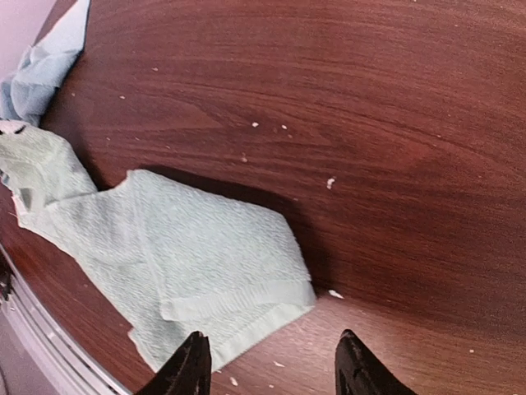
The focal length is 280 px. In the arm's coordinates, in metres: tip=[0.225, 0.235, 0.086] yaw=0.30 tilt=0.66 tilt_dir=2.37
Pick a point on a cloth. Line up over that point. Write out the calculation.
Cloth: pixel (186, 259)
Going straight down, the gripper lands at: (309, 306)
Gap right in the image ≈ -0.080 m
Gap up in the image ≈ 0.026 m
Image right, in the arm's axes = (cos(yaw), sin(yaw)) = (cos(0.30), sin(0.30)) = (0.955, 0.296)
Image up, in the arm's axes = (-sin(yaw), cos(yaw)) = (-0.296, 0.955)
Move = gap right × image right + gap up × image up = -0.080 × (0.955, 0.296) + 0.026 × (-0.296, 0.955) = (-0.084, 0.001) m
Target = tip + move = (0.225, 0.235) + (-0.084, 0.001) = (0.141, 0.236) m
Length of the move = √((-0.084)² + 0.001²) = 0.084 m
Lined up to begin with (within 0.02 m)? 0.084 ≥ 0.02, so no
